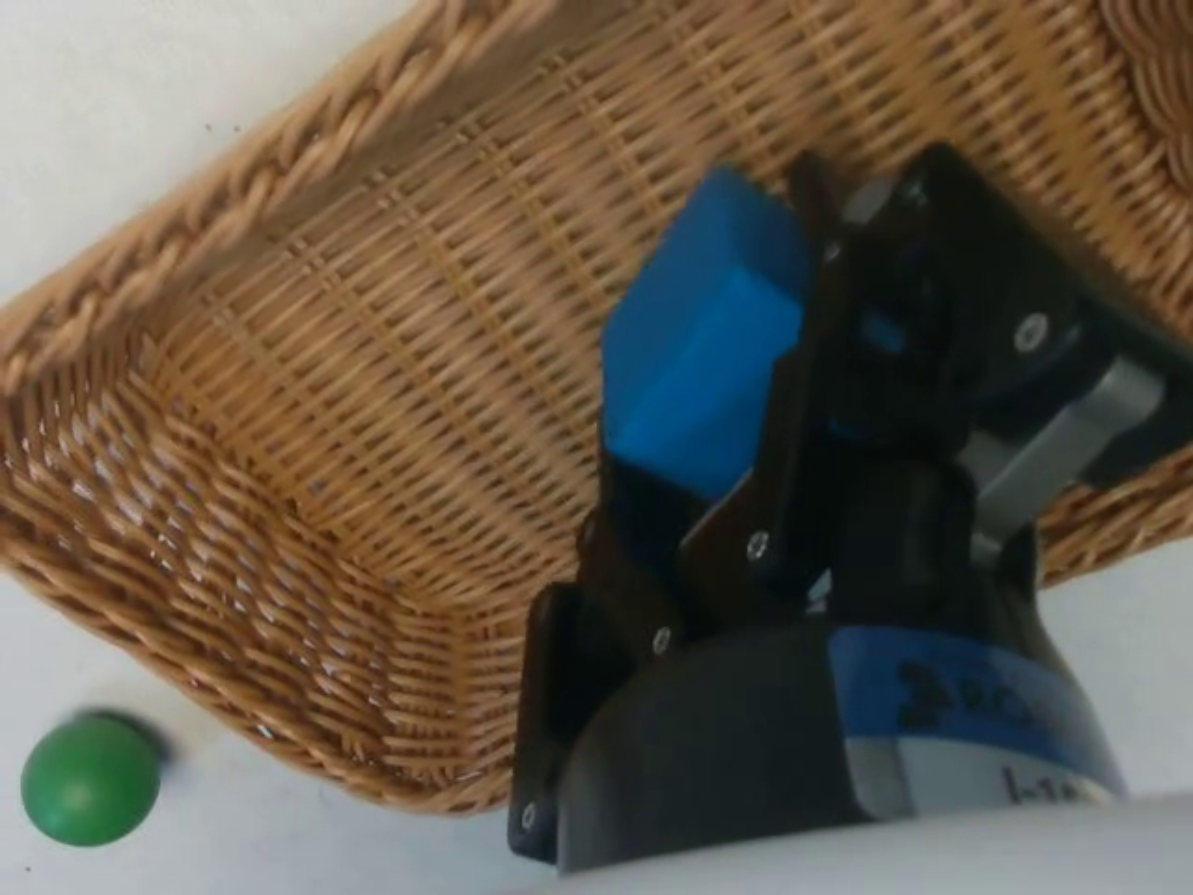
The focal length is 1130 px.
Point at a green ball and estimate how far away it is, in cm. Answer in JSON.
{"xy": [94, 774], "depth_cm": 37.9}
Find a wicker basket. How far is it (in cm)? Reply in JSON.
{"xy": [301, 405], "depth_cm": 30.2}
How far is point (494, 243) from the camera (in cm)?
27.4
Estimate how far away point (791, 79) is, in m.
0.251
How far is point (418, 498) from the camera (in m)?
0.323
